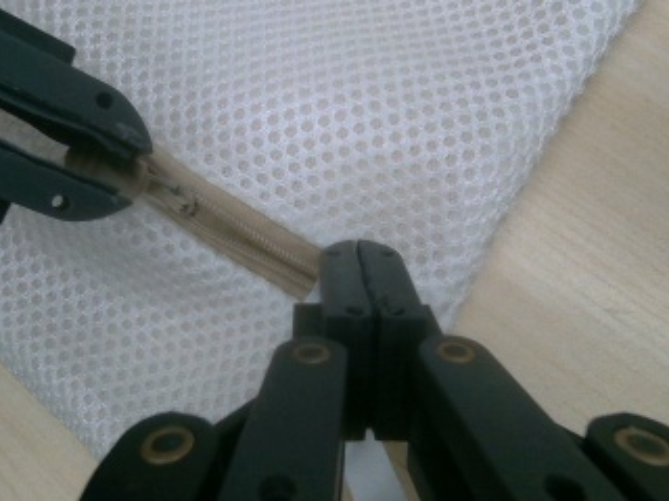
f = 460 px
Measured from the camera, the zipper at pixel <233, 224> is 117 millimetres away.
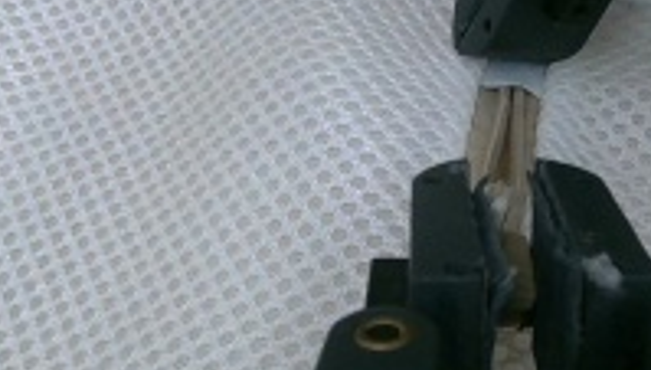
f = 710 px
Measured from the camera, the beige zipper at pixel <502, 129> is 133 millimetres away.
